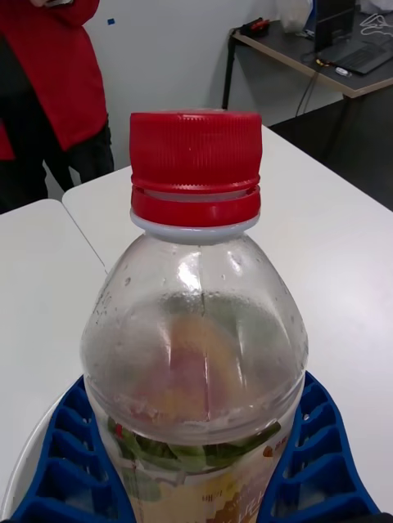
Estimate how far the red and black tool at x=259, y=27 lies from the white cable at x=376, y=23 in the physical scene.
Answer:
Roughly 67.4 cm
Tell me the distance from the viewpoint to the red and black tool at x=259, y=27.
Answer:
Roughly 161.3 cm
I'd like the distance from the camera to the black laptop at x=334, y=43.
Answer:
Roughly 153.3 cm
